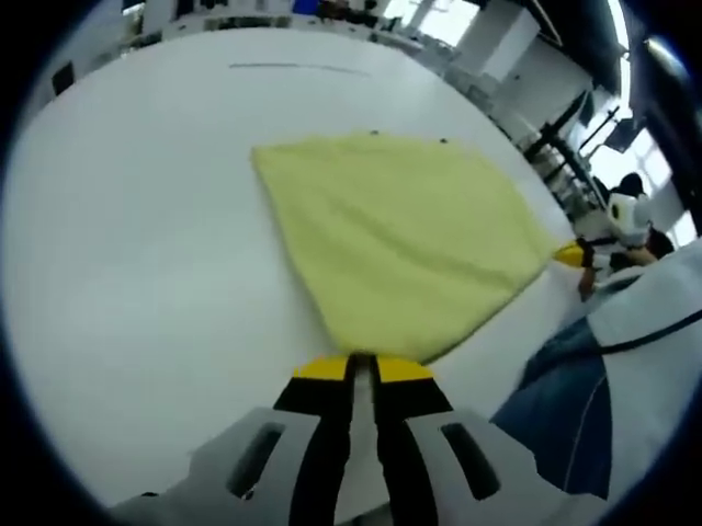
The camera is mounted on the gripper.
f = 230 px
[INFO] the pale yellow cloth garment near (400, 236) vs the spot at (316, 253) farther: the pale yellow cloth garment near (400, 236)
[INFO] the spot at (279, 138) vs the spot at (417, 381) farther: the spot at (279, 138)
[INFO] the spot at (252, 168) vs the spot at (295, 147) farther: the spot at (295, 147)
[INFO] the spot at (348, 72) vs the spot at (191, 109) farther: the spot at (348, 72)
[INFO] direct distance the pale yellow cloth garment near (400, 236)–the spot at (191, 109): 28.1cm
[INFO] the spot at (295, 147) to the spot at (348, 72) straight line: 31.7cm
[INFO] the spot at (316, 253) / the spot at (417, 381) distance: 9.8cm
